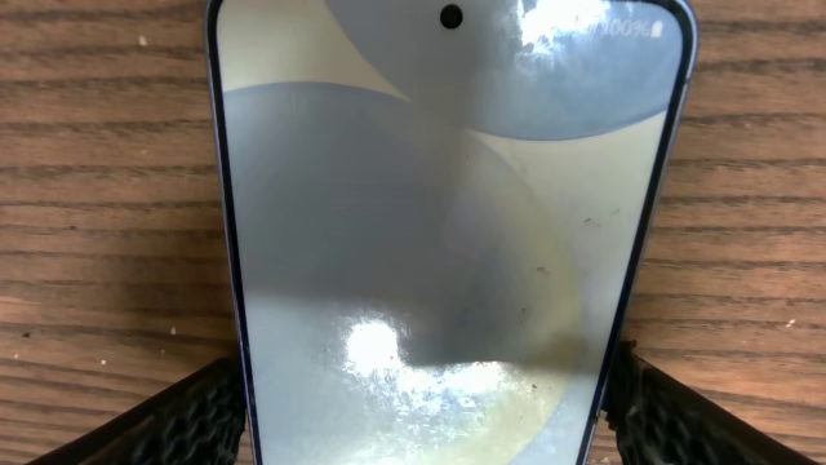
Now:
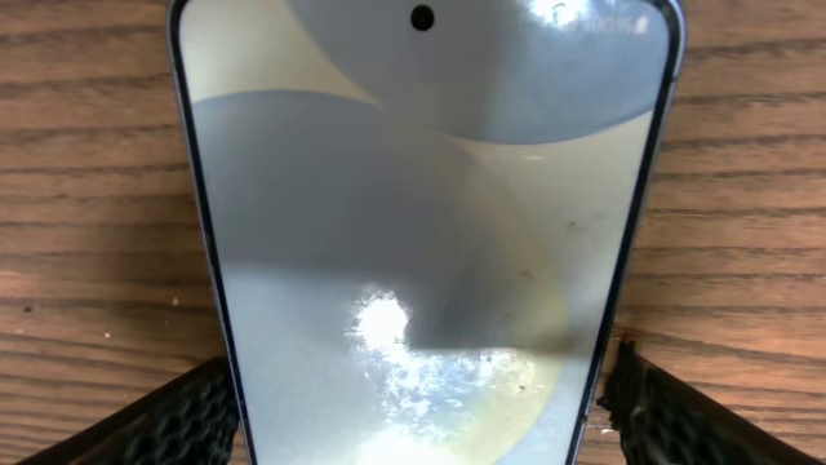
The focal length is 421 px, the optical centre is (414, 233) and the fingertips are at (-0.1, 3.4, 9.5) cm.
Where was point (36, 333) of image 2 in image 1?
[32, 359]
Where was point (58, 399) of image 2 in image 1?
[47, 425]
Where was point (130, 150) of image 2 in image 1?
[142, 188]
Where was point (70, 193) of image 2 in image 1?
[80, 225]
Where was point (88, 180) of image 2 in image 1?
[98, 214]
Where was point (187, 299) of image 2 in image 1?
[185, 329]
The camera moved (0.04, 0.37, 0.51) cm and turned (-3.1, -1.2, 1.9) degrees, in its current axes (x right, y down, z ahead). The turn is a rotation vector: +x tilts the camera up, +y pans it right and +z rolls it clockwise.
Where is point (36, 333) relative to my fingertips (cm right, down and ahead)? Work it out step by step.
In image 1: (32, 359)
Lens distortion: small
With the camera's turn undone = (32, 359) rotated by (3.1, 1.2, -1.9) degrees = (57, 344)
Parallax in x = 57 - 36 = 21 px
Pixels from centre = 57 - 414 = -357 px
Depth = (focal length × move right - pixels from centre × move ahead) / parallax = (421 × 0.04 - (-357) × 0.51) / 21 = (16.84 - (-182.07)) / 21 = 198.91 / 21 = 9.5 cm
Right of the camera = (x - centre x) × depth / focal length = (36 - 414) × 9.5 / 421 = -8.5 cm
Down from the camera = (y - centre y) × depth / focal length = (333 - 233) × 9.5 / 421 = 2.3 cm
From the fingertips = (right, down, depth) - fingertips = (-8.5, 2.3, 9.5) - (-0.1, 3.4, 9.5) = (-8.4, -1.1, 0.0) cm
Between the fingers? no
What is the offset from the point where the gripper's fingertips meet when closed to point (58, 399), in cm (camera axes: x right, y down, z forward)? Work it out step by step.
In image 1: (47, 425)
Lens distortion: small
With the camera's turn undone = (47, 425) rotated by (3.1, 1.2, -1.9) degrees = (76, 406)
Parallax in x = 76 - 58 = 18 px
Pixels from centre = 76 - 414 = -338 px
Depth = (focal length × move right - pixels from centre × move ahead) / parallax = (421 × 0.04 - (-338) × 0.51) / 18 = (16.84 - (-172.38)) / 18 = 189.22 / 18 = 10.5 cm
Right of the camera = (x - centre x) × depth / focal length = (58 - 414) × 10.5 / 421 = -8.9 cm
Down from the camera = (y - centre y) × depth / focal length = (399 - 233) × 10.5 / 421 = 4.1 cm
From the fingertips = (right, down, depth) - fingertips = (-8.9, 4.1, 10.5) - (-0.1, 3.4, 9.5) = (-8.8, 0.7, 1.0) cm
Between the fingers? no
